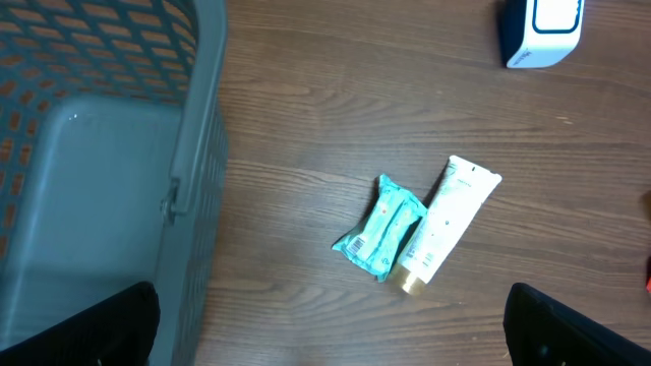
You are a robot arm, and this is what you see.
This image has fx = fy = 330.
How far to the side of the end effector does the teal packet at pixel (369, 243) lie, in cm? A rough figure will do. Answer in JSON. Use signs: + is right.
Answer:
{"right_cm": 6}
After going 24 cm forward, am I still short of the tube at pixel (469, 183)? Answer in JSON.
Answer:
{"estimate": true}
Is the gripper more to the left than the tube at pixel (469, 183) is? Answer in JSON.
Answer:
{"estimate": true}
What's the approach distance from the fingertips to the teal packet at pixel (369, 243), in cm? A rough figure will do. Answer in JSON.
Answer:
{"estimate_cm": 29}
